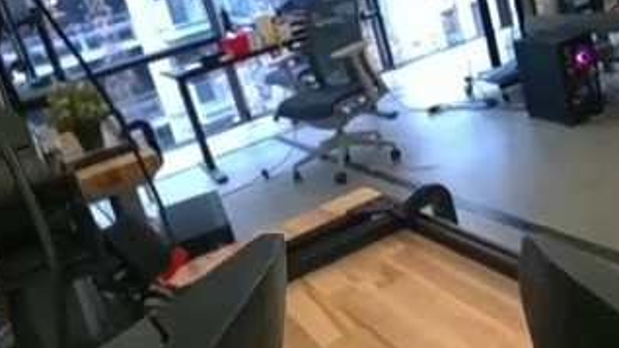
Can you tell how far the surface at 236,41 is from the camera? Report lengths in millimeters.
4077 mm.
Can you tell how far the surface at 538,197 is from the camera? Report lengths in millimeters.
2804 mm.
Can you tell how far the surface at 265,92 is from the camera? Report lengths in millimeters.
4733 mm.
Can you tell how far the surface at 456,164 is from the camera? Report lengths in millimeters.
3515 mm.
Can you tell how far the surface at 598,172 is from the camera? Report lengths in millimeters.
2872 mm.
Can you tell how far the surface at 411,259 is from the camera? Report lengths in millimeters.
701 mm.
